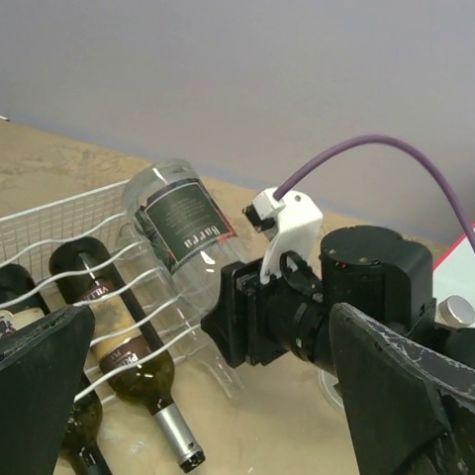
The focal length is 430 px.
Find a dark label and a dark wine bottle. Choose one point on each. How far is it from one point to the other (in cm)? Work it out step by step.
Dark label: at (182, 220), depth ≈ 43.4 cm
Dark wine bottle: at (142, 385), depth ≈ 45.7 cm
Offset in the image plane ≈ 18.3 cm
Depth offset = 45.7 - 43.4 = 2.3 cm
Straight-line distance = sqrt(offset in the image plane^2 + depth offset^2) = sqrt(18.3^2 + 2.3^2) = 18.4 cm
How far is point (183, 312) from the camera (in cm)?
50.5
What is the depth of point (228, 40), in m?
0.577
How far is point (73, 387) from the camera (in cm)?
13.2
